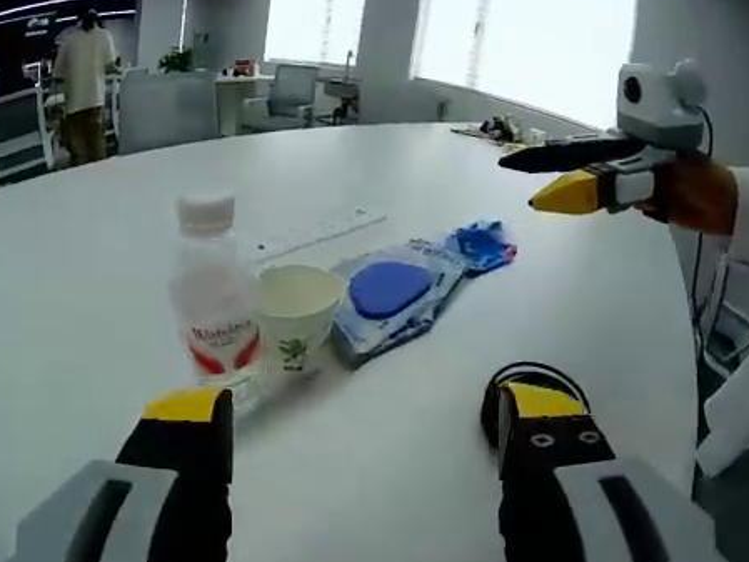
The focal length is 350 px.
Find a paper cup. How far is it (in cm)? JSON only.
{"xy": [297, 294], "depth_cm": 26.3}
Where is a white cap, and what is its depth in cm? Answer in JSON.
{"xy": [201, 214], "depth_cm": 16.2}
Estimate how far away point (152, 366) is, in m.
0.255
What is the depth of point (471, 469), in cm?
21.7
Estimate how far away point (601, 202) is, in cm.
20.0
